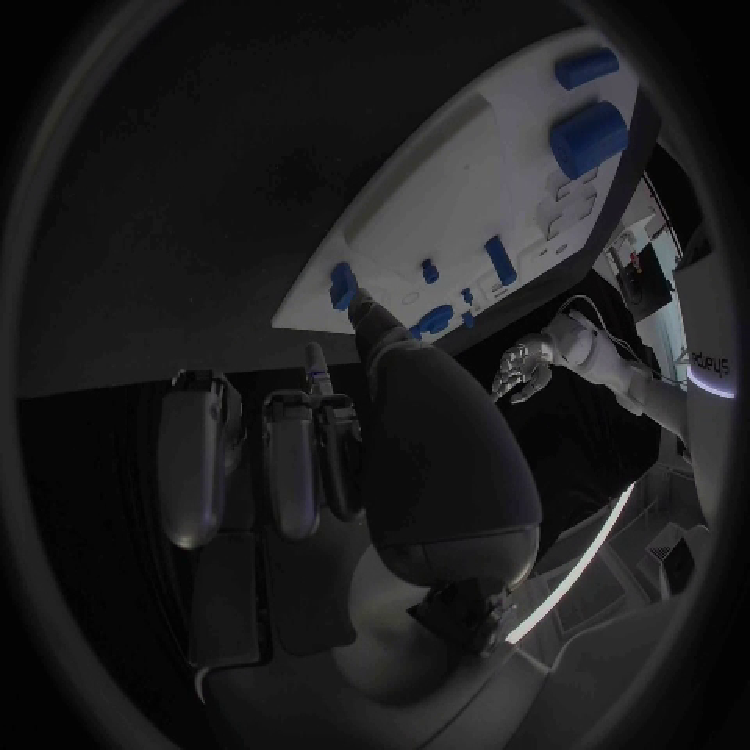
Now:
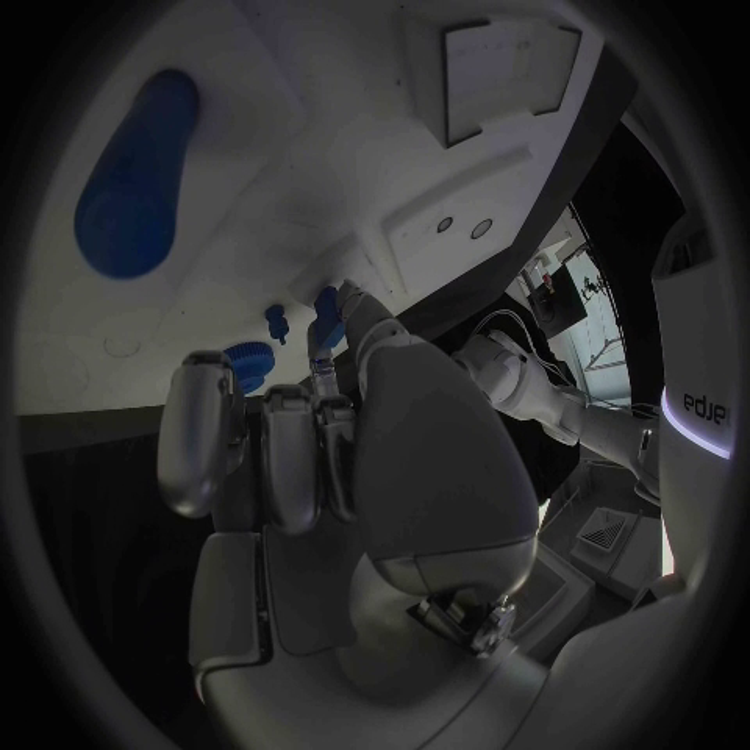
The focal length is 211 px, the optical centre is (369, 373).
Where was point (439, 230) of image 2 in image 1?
[540, 253]
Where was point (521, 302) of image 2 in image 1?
[609, 280]
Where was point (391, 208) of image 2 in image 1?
[522, 249]
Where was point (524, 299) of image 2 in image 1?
[612, 277]
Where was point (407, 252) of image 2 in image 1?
[525, 264]
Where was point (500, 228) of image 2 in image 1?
[573, 244]
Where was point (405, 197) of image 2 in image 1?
[528, 244]
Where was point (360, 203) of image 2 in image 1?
[513, 249]
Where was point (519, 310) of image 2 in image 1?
[607, 289]
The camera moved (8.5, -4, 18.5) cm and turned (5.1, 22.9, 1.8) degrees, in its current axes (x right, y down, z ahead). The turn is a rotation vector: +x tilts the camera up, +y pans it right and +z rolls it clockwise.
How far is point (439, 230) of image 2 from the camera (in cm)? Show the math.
Same point in image 1: (540, 253)
Lens distortion: too large to triangulate
Estimated depth ~ 13.2 cm
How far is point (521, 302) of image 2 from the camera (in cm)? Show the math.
Same point in image 1: (609, 280)
Lens distortion: too large to triangulate
Estimated depth ~ 132.0 cm
